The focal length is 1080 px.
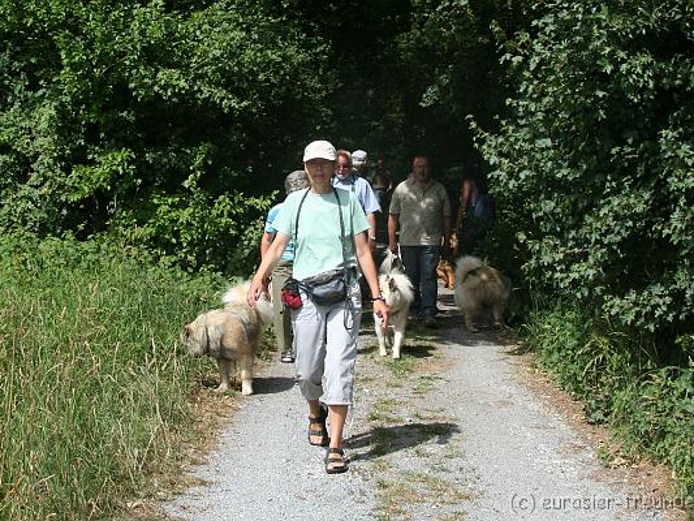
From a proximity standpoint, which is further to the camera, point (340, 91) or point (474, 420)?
point (340, 91)

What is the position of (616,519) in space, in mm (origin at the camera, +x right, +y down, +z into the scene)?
(1623, 1557, 6523)

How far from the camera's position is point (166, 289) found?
10.9 m

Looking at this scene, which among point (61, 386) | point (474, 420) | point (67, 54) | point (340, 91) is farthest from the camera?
point (340, 91)

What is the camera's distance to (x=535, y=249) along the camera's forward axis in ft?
30.4

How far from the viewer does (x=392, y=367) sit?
35.8 feet

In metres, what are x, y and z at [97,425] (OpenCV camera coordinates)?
(-1.64, 1.08, 7.05)

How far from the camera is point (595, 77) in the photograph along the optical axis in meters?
8.20

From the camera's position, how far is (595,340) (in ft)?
29.6

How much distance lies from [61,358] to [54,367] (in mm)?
382

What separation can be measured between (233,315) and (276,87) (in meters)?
5.24

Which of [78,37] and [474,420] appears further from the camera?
[78,37]

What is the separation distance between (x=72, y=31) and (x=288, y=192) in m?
4.69

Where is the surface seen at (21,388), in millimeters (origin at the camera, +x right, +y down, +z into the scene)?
(-2115, 833, 7001)

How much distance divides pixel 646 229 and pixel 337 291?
242 cm

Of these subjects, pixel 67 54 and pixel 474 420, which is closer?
pixel 474 420

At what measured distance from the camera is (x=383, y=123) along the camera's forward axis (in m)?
23.1

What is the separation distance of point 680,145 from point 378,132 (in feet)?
51.0

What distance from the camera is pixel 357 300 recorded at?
24.6 ft

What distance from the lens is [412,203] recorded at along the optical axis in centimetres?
1300

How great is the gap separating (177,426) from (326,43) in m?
9.70

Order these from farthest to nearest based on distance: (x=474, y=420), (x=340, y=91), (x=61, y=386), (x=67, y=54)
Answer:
(x=340, y=91) > (x=67, y=54) > (x=474, y=420) > (x=61, y=386)

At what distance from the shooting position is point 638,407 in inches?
302
